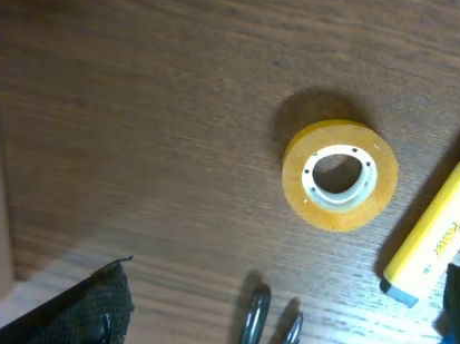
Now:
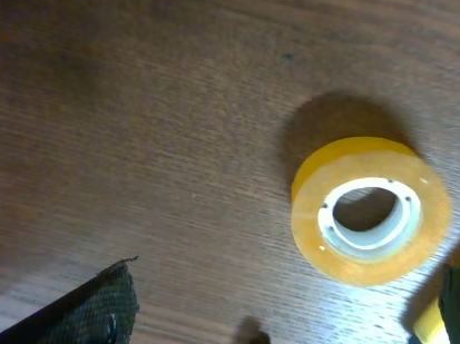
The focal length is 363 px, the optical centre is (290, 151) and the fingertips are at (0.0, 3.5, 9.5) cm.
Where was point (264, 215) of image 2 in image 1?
[263, 183]
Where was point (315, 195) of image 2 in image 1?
[298, 160]
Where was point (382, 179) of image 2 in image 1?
[348, 148]
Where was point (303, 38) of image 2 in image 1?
[286, 50]
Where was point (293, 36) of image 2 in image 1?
[279, 48]
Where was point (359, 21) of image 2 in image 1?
[325, 37]
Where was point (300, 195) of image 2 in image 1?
[286, 163]
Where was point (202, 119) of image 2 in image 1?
[214, 111]
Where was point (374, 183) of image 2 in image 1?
[342, 150]
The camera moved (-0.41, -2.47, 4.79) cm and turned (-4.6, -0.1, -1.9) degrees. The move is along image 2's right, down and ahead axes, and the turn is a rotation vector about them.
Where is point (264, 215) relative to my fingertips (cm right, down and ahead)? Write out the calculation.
In image 1: (263, 183)
Lens distortion: small
Without the rotation = (263, 183) rotated by (4.6, 0.1, 1.9) degrees = (263, 153)
Disparity in y = 153 - 215 = -62 px
Pixels from centre = 153 - 151 = 2 px
Depth = (focal length · move down - pixels from centre · move ahead) / disparity = (363 · (-2.47) - 2 · 4.79) / (-62) = (-896.61 - 9.58) / (-62) = -906.19 / (-62) = 14.6 cm
Right of the camera = (x - centre x) · depth / focal length = (264 - 290) · 14.6 / 363 = -1.0 cm
Down from the camera = (y - centre y) · depth / focal length = (215 - 151) · 14.6 / 363 = 2.6 cm
From the fingertips = (right, down, depth) - fingertips = (-1.0, 2.6, 14.6) - (0.0, 3.5, 9.5) = (-1.0, -0.9, 5.1) cm
Between the fingers? no
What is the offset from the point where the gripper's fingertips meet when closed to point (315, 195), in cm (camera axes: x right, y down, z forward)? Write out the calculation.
In image 1: (298, 160)
Lens distortion: small
Without the rotation = (298, 160) rotated by (4.6, 0.1, 1.9) degrees = (299, 131)
Disparity in y = 131 - 195 = -64 px
Pixels from centre = 131 - 151 = -20 px
Depth = (focal length · move down - pixels from centre · move ahead) / disparity = (363 · (-2.47) - (-20) · 4.79) / (-64) = (-896.61 - (-95.8)) / (-64) = -800.81 / (-64) = 12.5 cm
Right of the camera = (x - centre x) · depth / focal length = (315 - 290) · 12.5 / 363 = 0.9 cm
Down from the camera = (y - centre y) · depth / focal length = (195 - 151) · 12.5 / 363 = 1.5 cm
From the fingertips = (right, down, depth) - fingertips = (0.9, 1.5, 12.5) - (0.0, 3.5, 9.5) = (0.9, -2.0, 3.0) cm
Between the fingers? no
